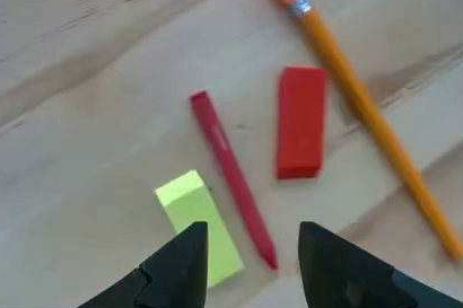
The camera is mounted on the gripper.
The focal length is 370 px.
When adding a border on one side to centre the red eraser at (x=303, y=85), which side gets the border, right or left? right
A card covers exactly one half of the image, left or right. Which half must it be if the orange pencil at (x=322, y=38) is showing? left
